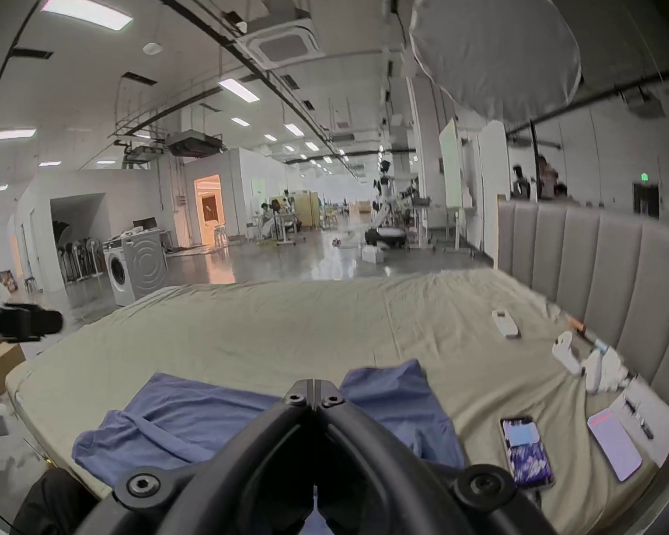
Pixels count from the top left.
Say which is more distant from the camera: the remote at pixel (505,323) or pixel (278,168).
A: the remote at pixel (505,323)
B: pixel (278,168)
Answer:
B: pixel (278,168)
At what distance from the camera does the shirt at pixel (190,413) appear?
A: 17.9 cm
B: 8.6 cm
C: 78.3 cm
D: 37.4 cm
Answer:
D: 37.4 cm
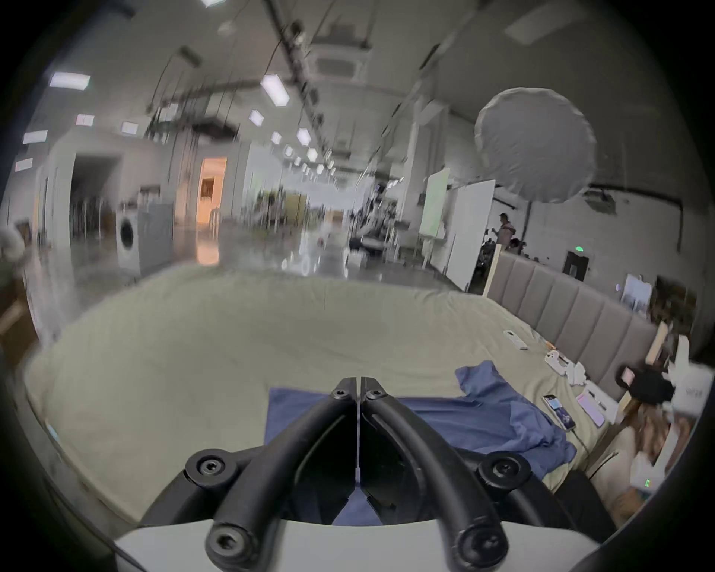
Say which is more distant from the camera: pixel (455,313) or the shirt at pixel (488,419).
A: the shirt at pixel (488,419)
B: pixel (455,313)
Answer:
B: pixel (455,313)
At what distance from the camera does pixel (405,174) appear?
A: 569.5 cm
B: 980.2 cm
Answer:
A: 569.5 cm
